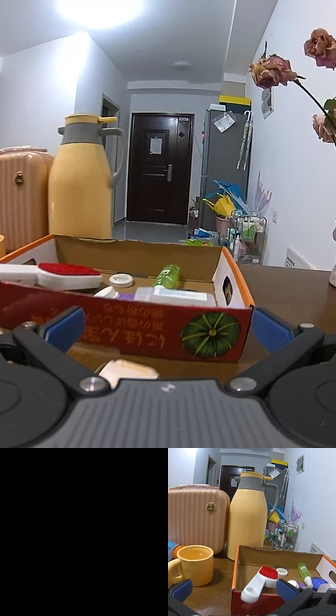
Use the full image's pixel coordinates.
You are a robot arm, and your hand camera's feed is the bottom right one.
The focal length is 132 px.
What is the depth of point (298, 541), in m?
1.829
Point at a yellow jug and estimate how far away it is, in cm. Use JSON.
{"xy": [246, 515], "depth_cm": 41.0}
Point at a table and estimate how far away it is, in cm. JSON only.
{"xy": [217, 597], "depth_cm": 29.1}
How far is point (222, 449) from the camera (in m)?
3.591
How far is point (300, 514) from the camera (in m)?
1.859
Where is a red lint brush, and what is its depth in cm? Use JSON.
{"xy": [260, 580], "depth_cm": 25.1}
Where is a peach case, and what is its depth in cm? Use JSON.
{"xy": [187, 518], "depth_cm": 42.2}
